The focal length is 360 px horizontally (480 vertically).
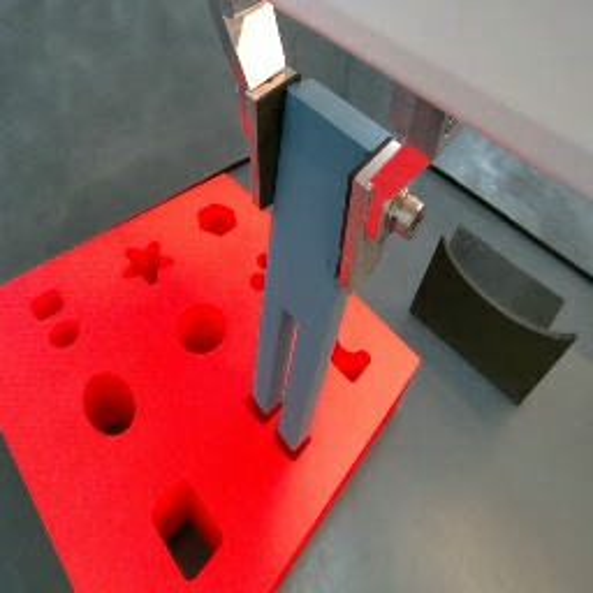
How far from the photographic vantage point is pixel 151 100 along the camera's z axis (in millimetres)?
381

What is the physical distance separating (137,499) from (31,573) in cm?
8.0

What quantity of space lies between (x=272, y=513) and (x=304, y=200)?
131 millimetres

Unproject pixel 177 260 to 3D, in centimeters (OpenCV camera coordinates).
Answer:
(-8.9, -2.3, 28.6)

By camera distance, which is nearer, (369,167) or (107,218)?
(369,167)

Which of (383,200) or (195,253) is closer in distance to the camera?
(383,200)

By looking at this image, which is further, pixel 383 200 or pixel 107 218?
pixel 107 218

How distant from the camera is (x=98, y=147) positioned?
34.7cm

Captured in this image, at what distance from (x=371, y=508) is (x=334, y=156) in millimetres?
206

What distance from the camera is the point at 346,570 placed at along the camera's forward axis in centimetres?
23.4

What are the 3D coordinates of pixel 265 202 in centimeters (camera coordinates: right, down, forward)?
(-1.0, -3.0, 14.8)

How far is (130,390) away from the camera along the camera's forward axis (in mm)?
225

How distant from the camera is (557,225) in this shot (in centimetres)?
47.3

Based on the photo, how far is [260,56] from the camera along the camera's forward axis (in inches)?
4.91

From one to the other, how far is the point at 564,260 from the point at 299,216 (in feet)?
1.592

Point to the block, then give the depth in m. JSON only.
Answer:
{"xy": [93, 325], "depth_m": 0.242}

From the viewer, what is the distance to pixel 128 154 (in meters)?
0.365

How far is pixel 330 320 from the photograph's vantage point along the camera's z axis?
0.497 ft
